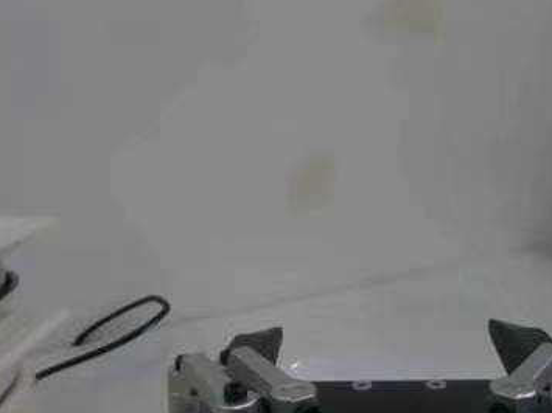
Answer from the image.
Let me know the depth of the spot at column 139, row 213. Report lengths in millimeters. roughly 633 mm
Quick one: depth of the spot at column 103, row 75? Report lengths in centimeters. roughly 60.5 cm
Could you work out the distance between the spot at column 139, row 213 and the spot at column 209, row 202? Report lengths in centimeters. roughly 8.1 cm
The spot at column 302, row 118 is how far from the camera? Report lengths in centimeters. roughly 60.8 cm
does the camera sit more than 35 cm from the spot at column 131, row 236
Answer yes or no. yes
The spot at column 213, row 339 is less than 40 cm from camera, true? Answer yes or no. no
